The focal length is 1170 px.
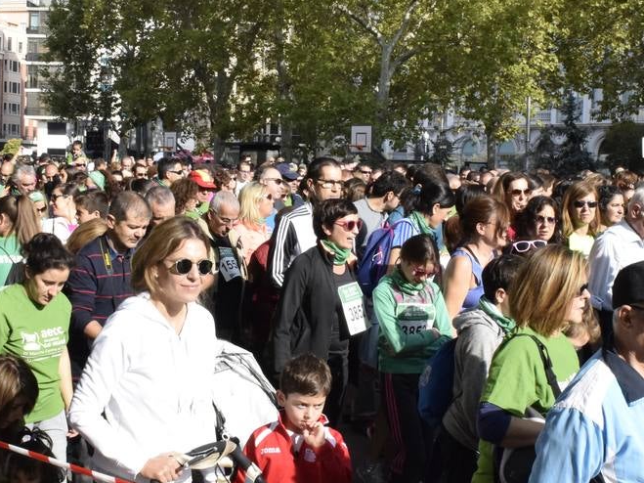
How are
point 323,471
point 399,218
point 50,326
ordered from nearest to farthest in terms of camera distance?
point 323,471
point 50,326
point 399,218

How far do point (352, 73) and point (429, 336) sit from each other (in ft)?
118

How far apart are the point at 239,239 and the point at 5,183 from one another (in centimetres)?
790

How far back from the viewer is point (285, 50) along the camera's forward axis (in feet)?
136

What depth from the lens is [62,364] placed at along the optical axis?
231 inches

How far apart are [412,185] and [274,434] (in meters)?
6.98

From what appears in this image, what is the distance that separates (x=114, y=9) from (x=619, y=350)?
157 feet

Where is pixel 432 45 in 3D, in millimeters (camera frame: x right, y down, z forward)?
(3626, -6432, 38239)

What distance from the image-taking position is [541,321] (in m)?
4.26

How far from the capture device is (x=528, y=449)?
4.00 metres

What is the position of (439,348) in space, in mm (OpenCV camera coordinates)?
(569, 519, 5658)

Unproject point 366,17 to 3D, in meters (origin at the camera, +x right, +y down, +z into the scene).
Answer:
(1.50, -7.46, 38.79)

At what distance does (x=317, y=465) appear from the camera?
4.53 metres

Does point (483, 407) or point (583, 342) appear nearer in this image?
point (483, 407)

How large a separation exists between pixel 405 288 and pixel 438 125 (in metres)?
51.9

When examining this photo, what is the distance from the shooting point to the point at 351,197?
10.9m

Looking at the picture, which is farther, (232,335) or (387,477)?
(232,335)

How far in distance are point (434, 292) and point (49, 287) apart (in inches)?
79.7

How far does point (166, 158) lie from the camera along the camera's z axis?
46.5 feet

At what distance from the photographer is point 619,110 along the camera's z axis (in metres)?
45.0

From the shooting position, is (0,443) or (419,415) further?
(419,415)

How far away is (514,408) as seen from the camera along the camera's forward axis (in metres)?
4.06

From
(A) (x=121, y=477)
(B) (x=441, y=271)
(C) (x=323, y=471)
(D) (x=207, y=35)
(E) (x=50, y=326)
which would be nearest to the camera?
(A) (x=121, y=477)
